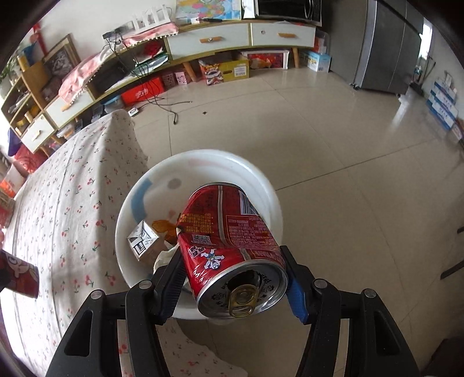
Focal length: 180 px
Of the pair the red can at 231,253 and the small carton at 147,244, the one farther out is the small carton.
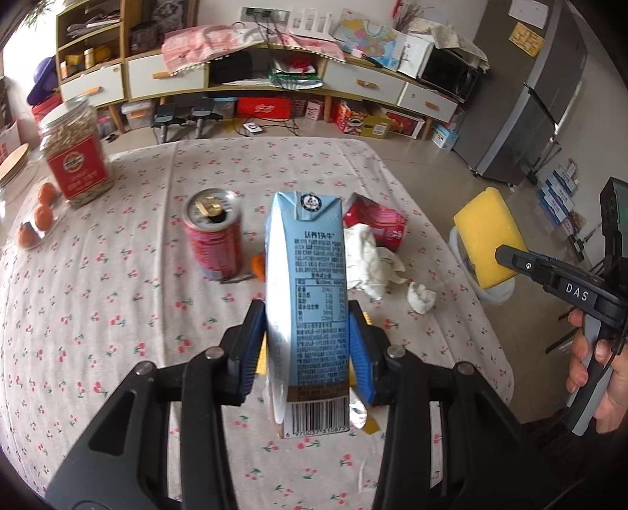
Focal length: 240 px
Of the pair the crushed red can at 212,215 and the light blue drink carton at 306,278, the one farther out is the crushed red can.
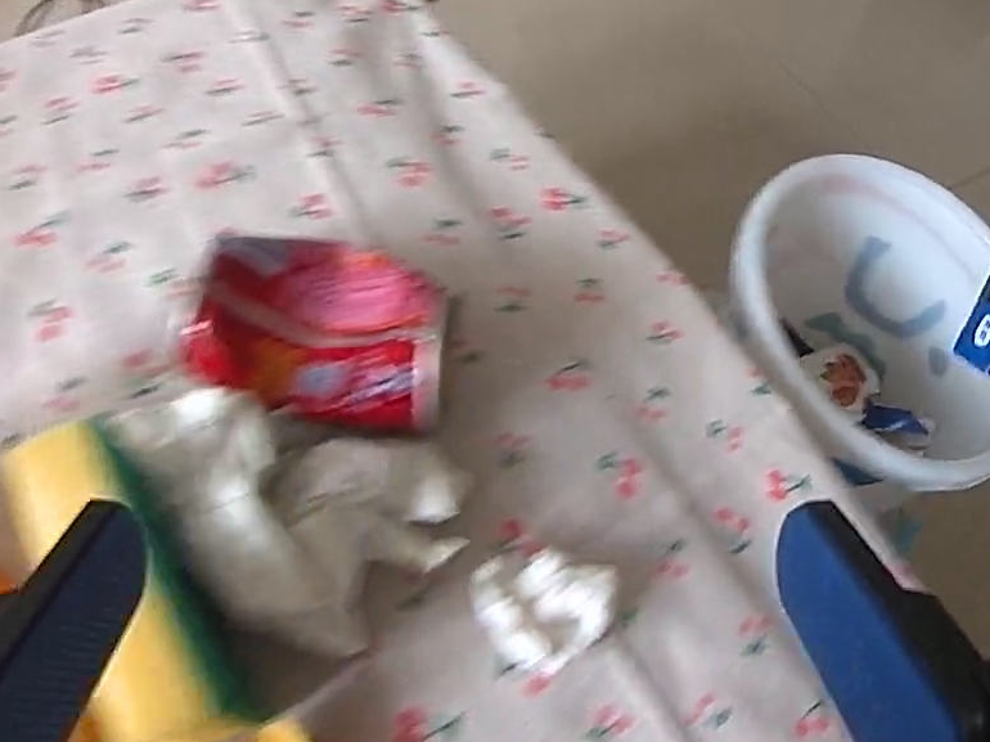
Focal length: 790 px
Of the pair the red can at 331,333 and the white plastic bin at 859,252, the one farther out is the white plastic bin.
